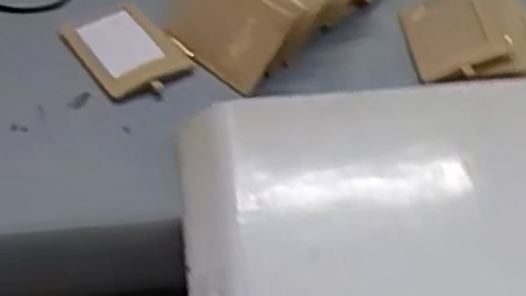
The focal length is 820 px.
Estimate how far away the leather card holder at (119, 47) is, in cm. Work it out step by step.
Edge pixels: (61, 31), (194, 65)
Physical size ~ 11.5 cm
Apparent size = sqrt((194 - 61)**2 + (65 - 31)**2) = 137 px
Distance = focal length * physical size / apparent size = 820 * 11.5 / 137 = 68.8 cm
